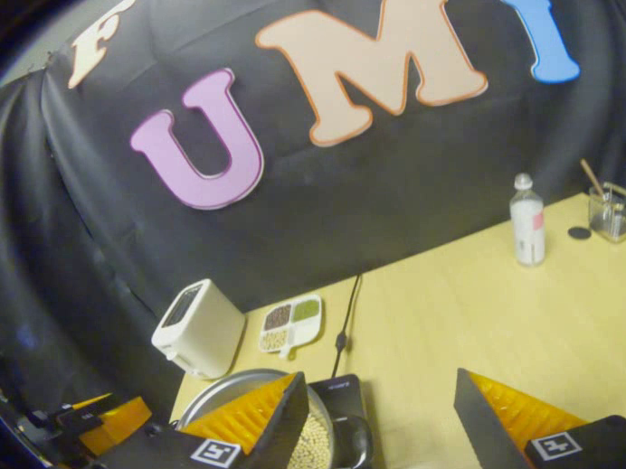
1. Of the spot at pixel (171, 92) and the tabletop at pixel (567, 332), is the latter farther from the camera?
No
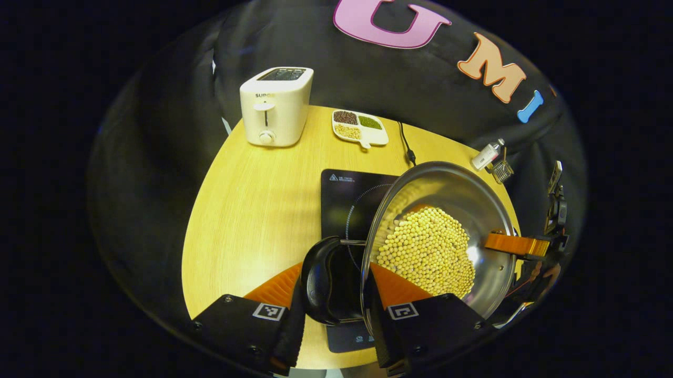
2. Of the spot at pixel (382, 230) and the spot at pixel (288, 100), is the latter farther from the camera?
Yes
